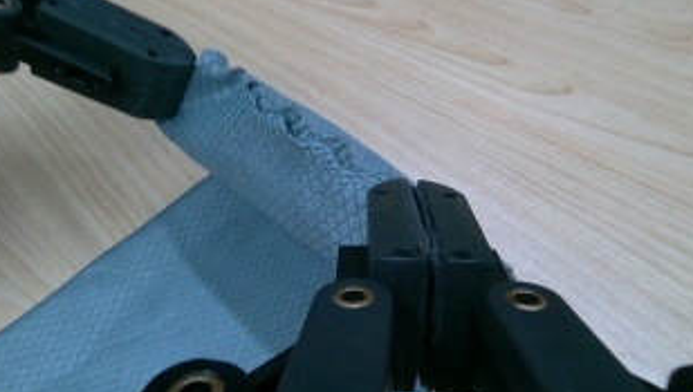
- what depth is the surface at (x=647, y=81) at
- About 21.0 cm.
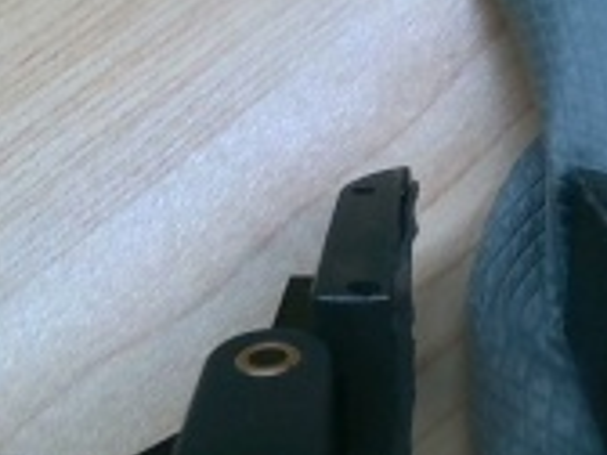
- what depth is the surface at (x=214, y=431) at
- About 6.4 cm.
